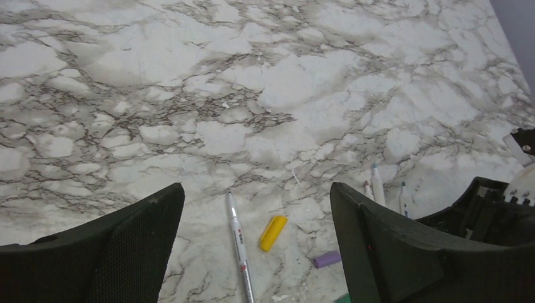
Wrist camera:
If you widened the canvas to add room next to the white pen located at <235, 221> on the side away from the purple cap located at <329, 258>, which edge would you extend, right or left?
Left
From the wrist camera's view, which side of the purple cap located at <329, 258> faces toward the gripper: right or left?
Left
